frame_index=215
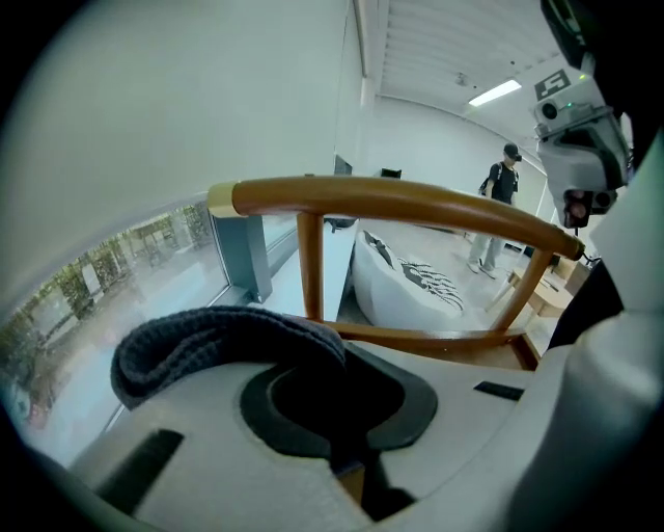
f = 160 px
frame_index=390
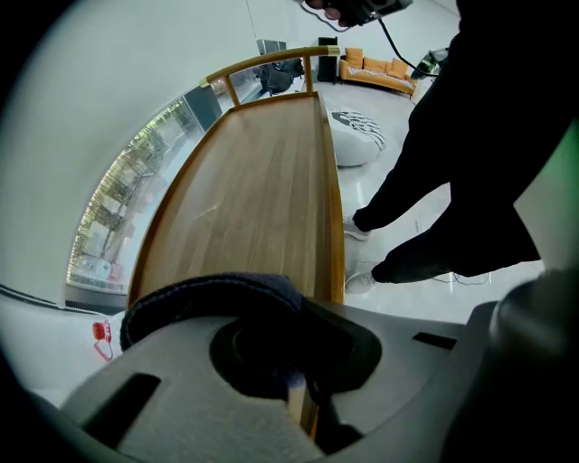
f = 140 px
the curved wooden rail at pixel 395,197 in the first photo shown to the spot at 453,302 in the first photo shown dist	45.3 inches
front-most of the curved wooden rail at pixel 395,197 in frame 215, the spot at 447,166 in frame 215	the curved wooden rail at pixel 395,197 in frame 215
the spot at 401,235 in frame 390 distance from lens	30.7 inches
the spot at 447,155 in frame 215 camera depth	93.5 inches
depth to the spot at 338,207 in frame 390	5.5 inches
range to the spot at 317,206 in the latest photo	6.2 inches
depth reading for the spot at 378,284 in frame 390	27.6 inches
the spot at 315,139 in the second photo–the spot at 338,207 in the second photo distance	5.8 inches
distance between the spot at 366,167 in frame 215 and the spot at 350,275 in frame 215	105.6 inches
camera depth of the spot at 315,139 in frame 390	8.2 inches
